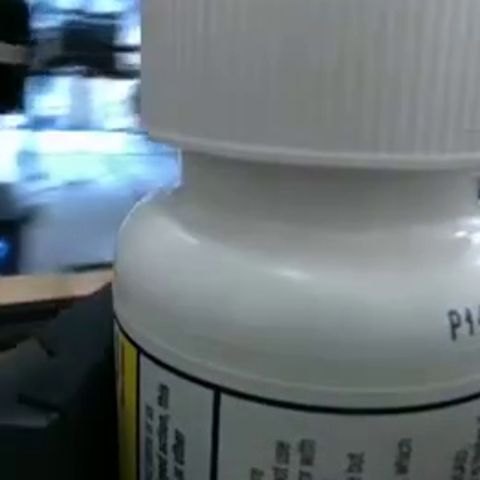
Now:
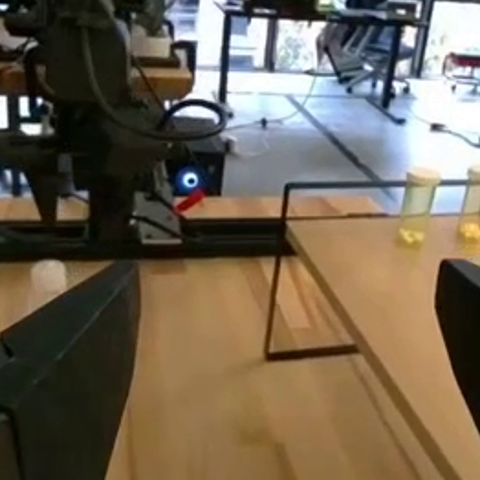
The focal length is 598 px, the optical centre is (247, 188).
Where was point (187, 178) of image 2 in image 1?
out of view
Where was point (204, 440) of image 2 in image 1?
out of view
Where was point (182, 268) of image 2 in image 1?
out of view
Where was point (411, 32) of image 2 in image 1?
hidden
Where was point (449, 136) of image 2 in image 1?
hidden
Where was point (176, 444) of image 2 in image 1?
out of view
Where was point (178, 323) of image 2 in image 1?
out of view
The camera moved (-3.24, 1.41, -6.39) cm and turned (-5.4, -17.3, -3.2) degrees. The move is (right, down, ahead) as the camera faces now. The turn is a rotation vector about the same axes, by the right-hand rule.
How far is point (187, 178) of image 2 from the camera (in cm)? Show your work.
Match in image 1: out of view, so can't triangulate
Depth ≈ 212.2 cm
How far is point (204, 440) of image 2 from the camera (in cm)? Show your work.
Match in image 1: out of view, so can't triangulate
Depth ≈ 46.2 cm
